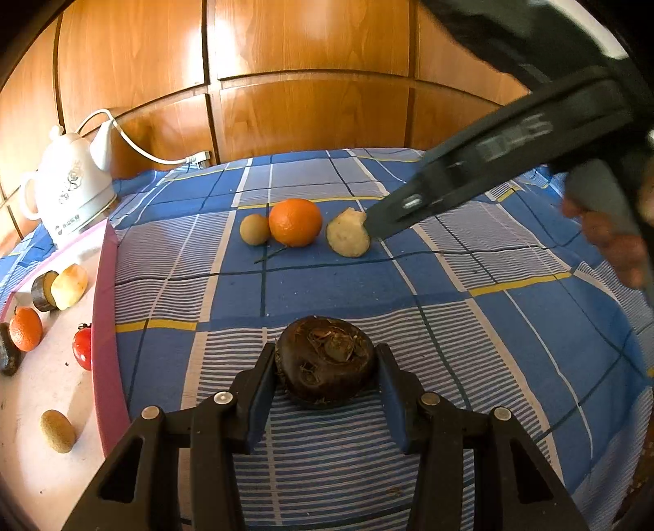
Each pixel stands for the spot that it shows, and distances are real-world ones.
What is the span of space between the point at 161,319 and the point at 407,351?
15.1cm

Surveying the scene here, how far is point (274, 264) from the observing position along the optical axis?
0.596 feet

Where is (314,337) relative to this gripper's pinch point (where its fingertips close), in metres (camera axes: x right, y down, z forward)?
(-0.004, -0.012, -0.023)

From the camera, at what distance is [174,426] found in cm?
6.1

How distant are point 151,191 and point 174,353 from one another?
1.135 ft

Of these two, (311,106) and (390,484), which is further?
(311,106)

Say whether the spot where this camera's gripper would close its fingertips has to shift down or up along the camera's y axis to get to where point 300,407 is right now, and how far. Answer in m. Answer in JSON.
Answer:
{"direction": "down", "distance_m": 0.020}

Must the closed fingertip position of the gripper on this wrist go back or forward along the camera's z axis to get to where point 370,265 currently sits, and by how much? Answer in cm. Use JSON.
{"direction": "forward", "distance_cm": 5.1}

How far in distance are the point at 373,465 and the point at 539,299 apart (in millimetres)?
180

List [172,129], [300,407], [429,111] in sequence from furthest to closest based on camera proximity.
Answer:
[429,111], [172,129], [300,407]

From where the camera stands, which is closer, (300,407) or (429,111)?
(300,407)

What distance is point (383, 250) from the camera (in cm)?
19.6

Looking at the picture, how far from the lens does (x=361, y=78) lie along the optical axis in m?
0.352

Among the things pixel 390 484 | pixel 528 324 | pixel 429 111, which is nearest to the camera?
pixel 390 484

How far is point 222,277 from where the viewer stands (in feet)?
0.558

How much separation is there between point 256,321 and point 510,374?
152 mm

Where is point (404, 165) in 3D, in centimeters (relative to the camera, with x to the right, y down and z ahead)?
(13.1, -19.8, 36.6)

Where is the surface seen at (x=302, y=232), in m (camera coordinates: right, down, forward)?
(-0.016, -0.038, 0.179)

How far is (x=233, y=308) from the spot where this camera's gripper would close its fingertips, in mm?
63

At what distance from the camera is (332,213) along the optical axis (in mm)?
241

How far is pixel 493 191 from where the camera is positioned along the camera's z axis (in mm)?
293

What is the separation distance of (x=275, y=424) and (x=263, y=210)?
20.9 centimetres

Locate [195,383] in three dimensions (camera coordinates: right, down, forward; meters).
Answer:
(-0.065, 0.050, 0.108)

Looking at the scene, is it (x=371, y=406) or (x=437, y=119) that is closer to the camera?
(x=371, y=406)

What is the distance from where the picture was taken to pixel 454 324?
13.8cm

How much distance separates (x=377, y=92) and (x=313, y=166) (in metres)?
0.234

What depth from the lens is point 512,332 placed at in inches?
5.07
